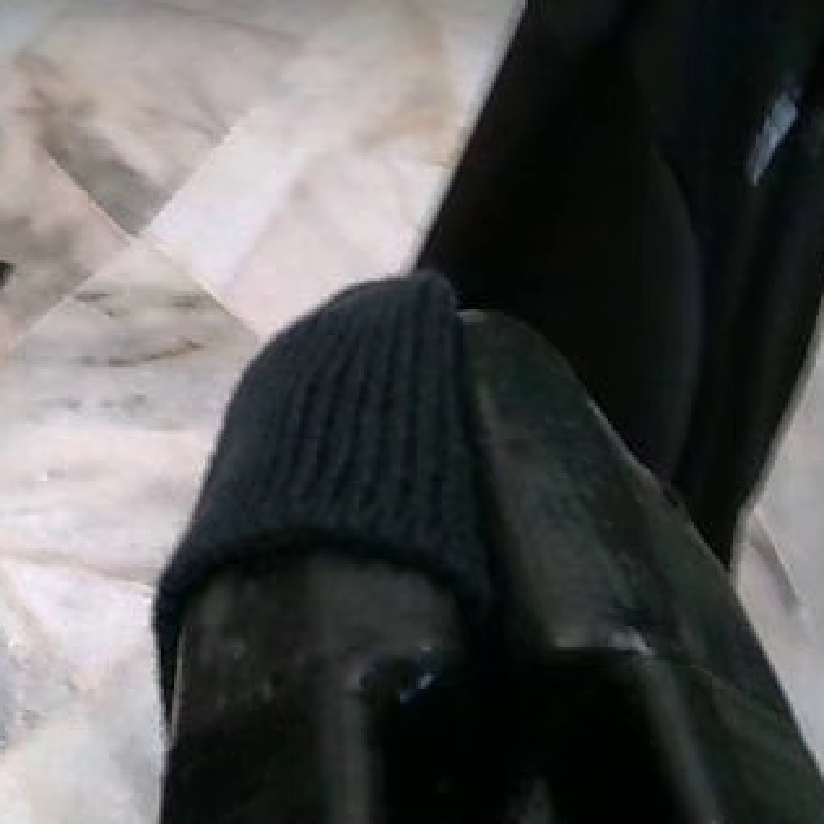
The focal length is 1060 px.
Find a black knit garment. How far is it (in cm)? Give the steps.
Position in the image: (341, 453)
Edge pixels: (203, 486), (472, 453)
Size in pixels = sqrt((472 - 203)**2 + (486 - 453)**2) = 271 px
Physical size ~ 1.8 cm
Depth = focal length * physical size / size in pixels = 1060 * 1.8 / 271 = 7.0 cm
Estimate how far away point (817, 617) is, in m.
0.812
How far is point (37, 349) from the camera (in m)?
1.014
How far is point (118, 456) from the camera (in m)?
0.938
